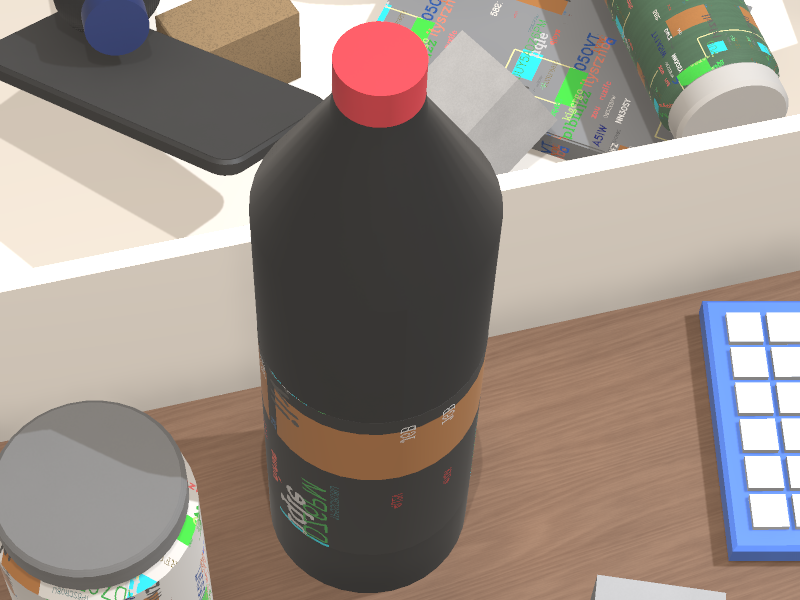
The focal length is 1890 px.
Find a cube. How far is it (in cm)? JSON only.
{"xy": [487, 102], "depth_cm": 89.3}
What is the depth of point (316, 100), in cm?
86.9
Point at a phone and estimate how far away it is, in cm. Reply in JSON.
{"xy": [158, 94], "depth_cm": 86.6}
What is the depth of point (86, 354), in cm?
81.8
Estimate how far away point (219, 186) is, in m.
0.94
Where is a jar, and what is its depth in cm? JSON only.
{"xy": [100, 509], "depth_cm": 68.5}
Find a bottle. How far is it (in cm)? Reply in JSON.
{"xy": [373, 318], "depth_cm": 63.3}
